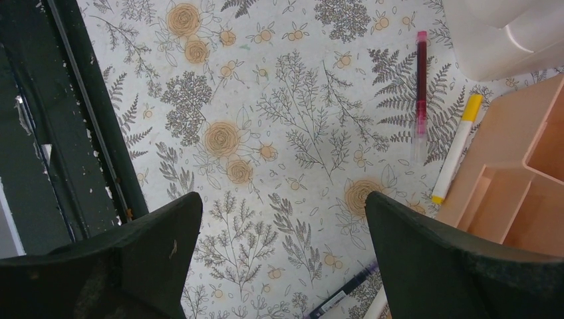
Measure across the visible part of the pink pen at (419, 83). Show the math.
Physical size ≈ 14.2 cm
Endpoints: (419, 31), (419, 161)
Size in the image = 161 − 31 = 130 px
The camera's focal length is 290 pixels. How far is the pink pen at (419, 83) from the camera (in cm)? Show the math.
Distance = focal length × physical size / size in the image = 290 × 14.2 / 130 = 31.7 cm
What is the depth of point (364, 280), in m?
0.303
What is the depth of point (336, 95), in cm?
31.8
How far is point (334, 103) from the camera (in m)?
0.318
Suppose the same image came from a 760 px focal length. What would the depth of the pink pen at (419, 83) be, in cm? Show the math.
Distance = focal length × physical size / size in the image = 760 × 14.2 / 130 = 83.0 cm
